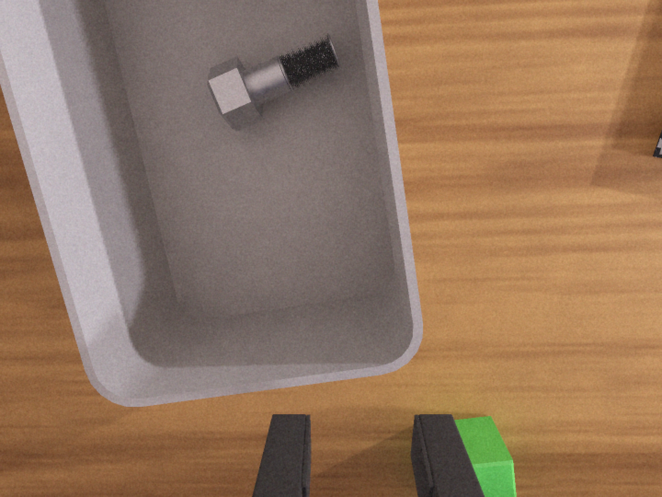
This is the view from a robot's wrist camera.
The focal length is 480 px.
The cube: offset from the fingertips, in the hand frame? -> Right: 6.4 cm, down: 7.4 cm and forward: 5.6 cm
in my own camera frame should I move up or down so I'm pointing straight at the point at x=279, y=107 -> Up
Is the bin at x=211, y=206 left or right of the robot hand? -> Left
